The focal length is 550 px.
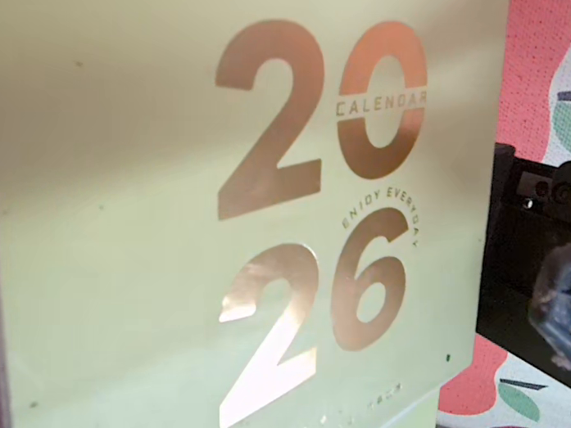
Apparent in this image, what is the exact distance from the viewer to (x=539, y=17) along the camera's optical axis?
0.360 metres

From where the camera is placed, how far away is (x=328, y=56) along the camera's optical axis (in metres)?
0.102

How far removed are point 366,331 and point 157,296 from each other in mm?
71

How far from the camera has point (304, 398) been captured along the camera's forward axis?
13.2 cm

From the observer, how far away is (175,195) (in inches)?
3.33

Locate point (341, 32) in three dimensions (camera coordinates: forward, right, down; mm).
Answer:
(103, 11, -33)

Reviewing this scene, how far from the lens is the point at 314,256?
4.74 inches

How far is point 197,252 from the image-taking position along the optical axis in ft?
0.301

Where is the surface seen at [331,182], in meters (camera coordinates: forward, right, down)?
(0.118, 0.010, -0.007)

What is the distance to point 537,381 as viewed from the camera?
601 millimetres

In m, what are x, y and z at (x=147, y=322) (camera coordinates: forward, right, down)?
(0.088, -0.022, 0.016)

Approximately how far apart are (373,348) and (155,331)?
0.244ft

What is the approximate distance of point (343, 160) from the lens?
0.118 meters

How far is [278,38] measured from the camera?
0.091 m
